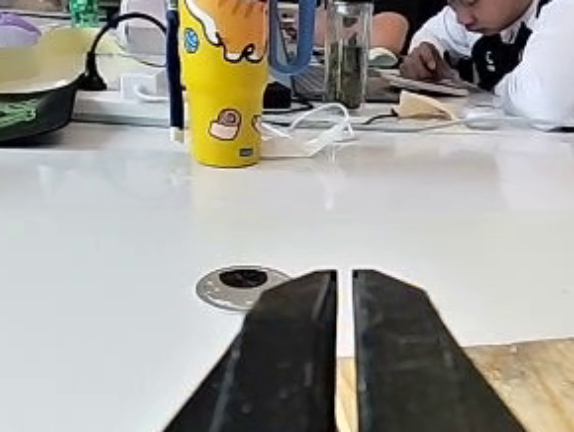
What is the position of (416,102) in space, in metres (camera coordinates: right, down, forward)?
(0.192, -0.167, 0.874)

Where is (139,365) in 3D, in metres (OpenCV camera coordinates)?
(-0.068, 0.070, 0.281)

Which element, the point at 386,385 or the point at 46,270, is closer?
the point at 386,385

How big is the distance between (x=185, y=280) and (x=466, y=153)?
442 mm

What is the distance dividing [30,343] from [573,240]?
37.8cm

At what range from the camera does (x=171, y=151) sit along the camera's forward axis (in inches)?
25.33

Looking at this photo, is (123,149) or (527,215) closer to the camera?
(527,215)

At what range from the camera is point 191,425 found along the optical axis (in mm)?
65

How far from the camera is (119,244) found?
0.409 meters

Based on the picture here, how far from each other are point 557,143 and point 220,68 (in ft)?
1.508

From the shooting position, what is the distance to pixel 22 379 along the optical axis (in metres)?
0.270

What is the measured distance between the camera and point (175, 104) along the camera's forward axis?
61.7cm

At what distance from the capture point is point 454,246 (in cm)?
42.8

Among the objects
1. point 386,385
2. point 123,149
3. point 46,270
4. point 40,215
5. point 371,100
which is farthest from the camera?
point 371,100

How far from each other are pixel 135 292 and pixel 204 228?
0.106 metres

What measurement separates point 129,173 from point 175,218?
12.4cm

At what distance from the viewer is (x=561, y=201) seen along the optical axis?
0.542 m

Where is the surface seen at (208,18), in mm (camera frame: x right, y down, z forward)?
(-68, -175, 552)

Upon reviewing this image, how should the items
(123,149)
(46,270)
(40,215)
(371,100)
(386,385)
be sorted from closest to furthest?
(386,385) < (46,270) < (40,215) < (123,149) < (371,100)

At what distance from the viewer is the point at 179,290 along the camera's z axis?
1.150 ft

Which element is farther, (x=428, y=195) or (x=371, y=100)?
(x=371, y=100)

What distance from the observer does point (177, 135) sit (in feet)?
2.049
